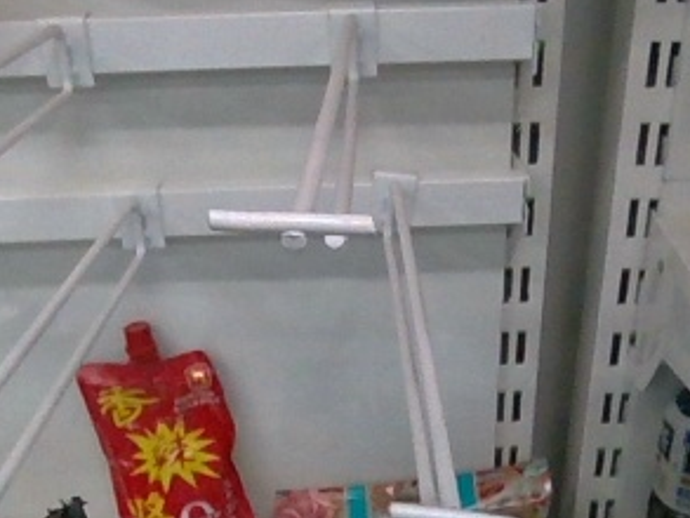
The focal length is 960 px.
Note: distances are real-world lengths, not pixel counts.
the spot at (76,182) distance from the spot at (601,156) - 322 mm
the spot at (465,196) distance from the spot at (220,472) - 256 mm
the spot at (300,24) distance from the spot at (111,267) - 195 mm
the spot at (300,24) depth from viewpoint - 514 mm
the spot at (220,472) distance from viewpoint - 649 mm
